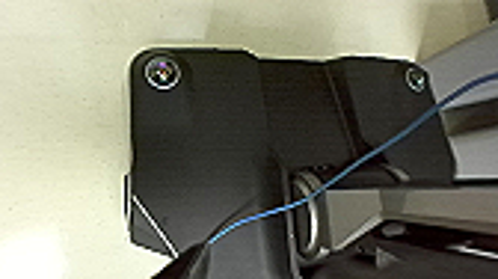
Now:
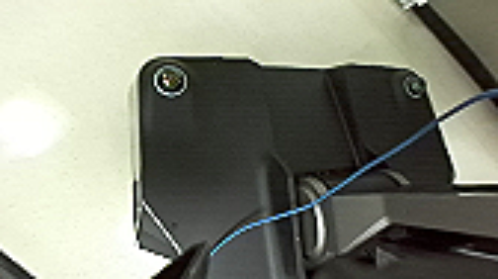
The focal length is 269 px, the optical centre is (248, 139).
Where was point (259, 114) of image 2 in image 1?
[254, 107]
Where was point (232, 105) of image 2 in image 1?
[227, 98]
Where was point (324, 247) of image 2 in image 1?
[317, 243]
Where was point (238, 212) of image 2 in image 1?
[232, 207]
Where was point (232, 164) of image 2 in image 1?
[226, 159]
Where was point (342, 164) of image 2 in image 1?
[339, 158]
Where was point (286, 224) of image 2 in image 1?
[280, 218]
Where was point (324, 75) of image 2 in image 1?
[323, 67]
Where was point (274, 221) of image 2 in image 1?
[269, 215]
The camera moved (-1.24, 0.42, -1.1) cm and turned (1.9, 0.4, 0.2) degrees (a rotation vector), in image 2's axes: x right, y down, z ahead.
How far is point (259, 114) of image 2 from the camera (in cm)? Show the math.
Same point in image 1: (254, 107)
Lens distortion: small
With the camera's turn undone = (254, 107) rotated by (-1.9, -0.4, -0.2) degrees = (252, 116)
Shift in x = 252 - 259 = -7 px, too small to triangulate
Depth ≈ 48.4 cm
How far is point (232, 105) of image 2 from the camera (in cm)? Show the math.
Same point in image 1: (227, 98)
Lens distortion: small
With the camera's turn undone = (227, 98) rotated by (-1.9, -0.4, -0.2) degrees = (225, 107)
Shift in x = 225 - 232 = -7 px, too small to triangulate
Depth ≈ 47.8 cm
